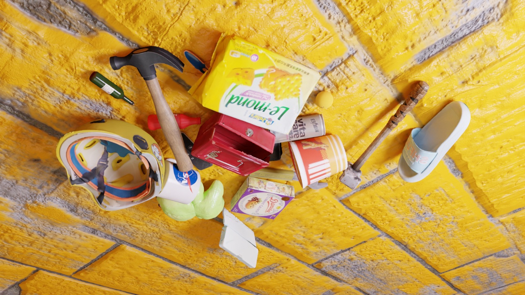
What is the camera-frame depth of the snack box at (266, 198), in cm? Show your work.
Edge pixels: (236, 192), (289, 202)
Actual size across the line of sight ≈ 16.0 cm
Apparent size = √((289 - 236)² + (202 - 192)²) = 54 px
Focal length ≈ 380 px
Distance = focal length · actual size / apparent size = 380 · 16.0 / 54 = 112.6 cm
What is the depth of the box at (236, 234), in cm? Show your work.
Edge pixels: (224, 208), (255, 267)
Actual size across the line of sight ≈ 21.3 cm
Apparent size = √((255 - 224)² + (267 - 208)²) = 67 px
Distance = focal length · actual size / apparent size = 380 · 21.3 / 67 = 120.8 cm
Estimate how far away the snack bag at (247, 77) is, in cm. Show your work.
Edge pixels: (208, 66), (303, 107)
Actual size across the line of sight ≈ 21.3 cm
Apparent size = √((303 - 208)² + (107 - 66)²) = 103 px
Distance = focal length · actual size / apparent size = 380 · 21.3 / 103 = 78.6 cm
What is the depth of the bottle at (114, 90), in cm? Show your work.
Edge pixels: (91, 74), (134, 104)
Actual size across the line of sight ≈ 11.2 cm
Apparent size = √((134 - 91)² + (104 - 74)²) = 52 px
Distance = focal length · actual size / apparent size = 380 · 11.2 / 52 = 81.8 cm
